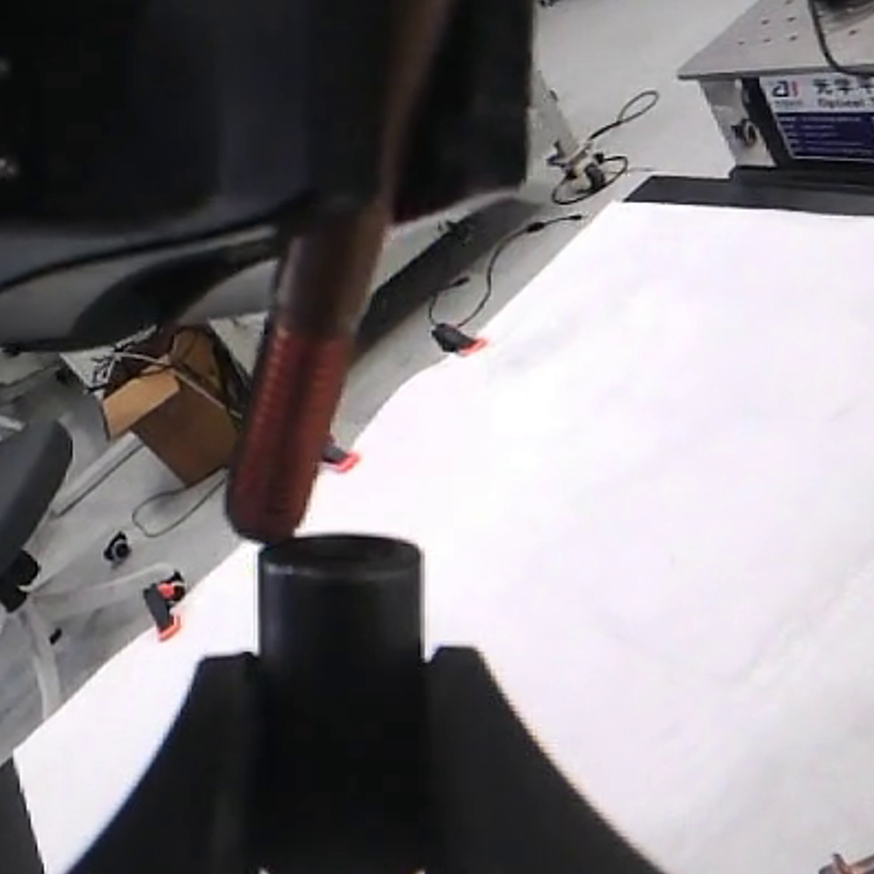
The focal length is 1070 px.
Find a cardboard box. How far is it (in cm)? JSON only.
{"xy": [168, 406], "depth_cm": 253.0}
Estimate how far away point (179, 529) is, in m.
2.495
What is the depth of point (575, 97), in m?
3.010
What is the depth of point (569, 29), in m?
3.465
